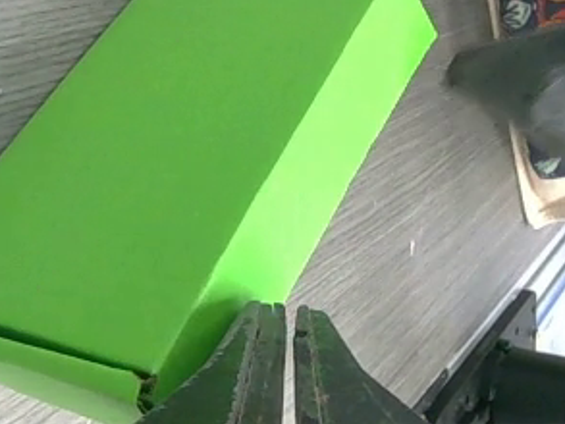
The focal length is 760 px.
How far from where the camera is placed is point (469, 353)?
0.51 m

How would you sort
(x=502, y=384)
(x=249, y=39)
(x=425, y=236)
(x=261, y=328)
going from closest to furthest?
(x=261, y=328) → (x=249, y=39) → (x=425, y=236) → (x=502, y=384)

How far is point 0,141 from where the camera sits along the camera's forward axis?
19.4cm

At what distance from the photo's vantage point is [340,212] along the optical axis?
0.34m

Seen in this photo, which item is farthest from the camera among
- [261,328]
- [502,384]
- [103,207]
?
[502,384]

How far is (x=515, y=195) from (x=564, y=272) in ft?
0.62

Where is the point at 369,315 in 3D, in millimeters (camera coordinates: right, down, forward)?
(43, 51, 376)

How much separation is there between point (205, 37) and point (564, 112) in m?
0.09

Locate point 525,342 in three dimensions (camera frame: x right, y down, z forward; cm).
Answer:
(19.0, 10.2, 58.6)

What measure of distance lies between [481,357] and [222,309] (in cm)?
39.0

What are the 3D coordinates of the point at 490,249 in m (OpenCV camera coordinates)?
(0.144, 0.026, 0.520)

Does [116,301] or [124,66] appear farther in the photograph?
[124,66]

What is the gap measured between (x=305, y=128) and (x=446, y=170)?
293mm

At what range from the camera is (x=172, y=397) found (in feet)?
0.31

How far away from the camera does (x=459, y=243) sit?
47.2cm

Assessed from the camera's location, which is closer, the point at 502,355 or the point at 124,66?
the point at 124,66

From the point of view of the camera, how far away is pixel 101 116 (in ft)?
0.61

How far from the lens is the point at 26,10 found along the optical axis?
19.6 cm

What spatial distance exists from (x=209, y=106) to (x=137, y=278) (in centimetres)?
4.8

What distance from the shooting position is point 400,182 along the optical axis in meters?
0.39

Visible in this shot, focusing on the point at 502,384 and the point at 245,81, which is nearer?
the point at 245,81

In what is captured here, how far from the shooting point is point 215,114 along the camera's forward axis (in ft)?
0.56

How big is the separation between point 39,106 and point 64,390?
0.09 m
